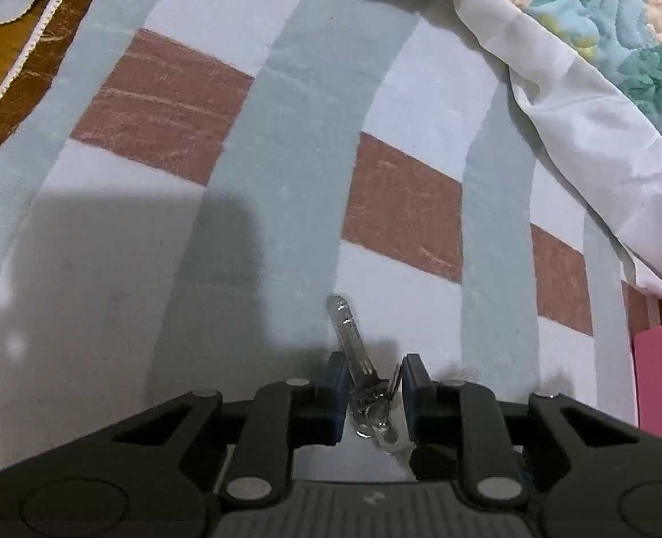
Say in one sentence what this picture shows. A black gripper holds a small, shiny, see-through item above a patterned cloth.
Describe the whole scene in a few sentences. A black two-fingered gripper reaches in from the bottom and has a small, shiny, transparent object between its fingertips. Beneath it lies a cloth patterned in pale blue, white and reddish brown, with a dark shadow on the left. White fabric and a floral textile are at the upper right, and part of something pink shows at the right edge.
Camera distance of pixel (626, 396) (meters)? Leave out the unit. 0.264
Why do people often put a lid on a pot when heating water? A lid keeps heat and steam in, so the water boils sooner.
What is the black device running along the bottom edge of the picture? A robotic or hand-held gripper
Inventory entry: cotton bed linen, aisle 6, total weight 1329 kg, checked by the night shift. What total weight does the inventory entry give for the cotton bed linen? The entry gives a total weight of 1329 kg.
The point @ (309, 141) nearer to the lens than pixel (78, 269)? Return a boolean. False
